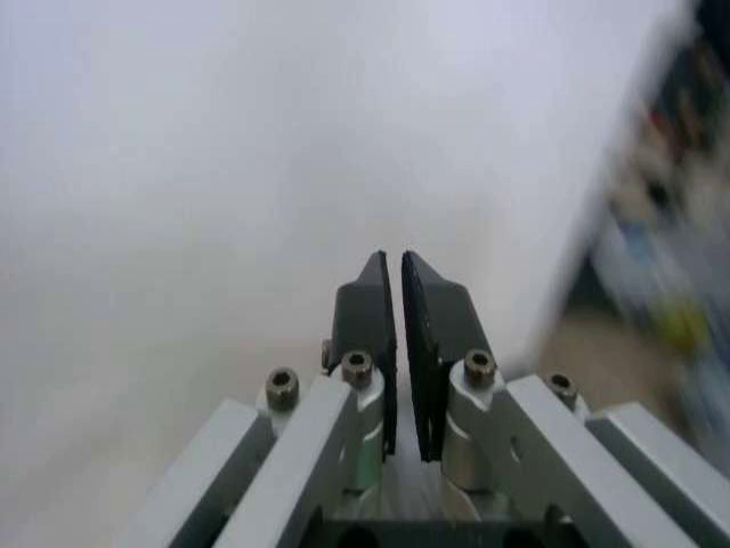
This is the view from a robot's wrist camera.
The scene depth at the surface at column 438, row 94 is 0.349 m.
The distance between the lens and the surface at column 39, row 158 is 0.250 m.
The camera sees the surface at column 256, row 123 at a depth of 0.296 m.
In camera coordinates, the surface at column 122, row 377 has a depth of 0.350 m.
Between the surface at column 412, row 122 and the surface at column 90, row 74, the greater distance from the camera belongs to the surface at column 412, row 122.
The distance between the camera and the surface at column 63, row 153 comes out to 0.254 m.
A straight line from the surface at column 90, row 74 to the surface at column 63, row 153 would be 0.047 m long.
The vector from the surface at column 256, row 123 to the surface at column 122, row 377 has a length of 0.224 m.
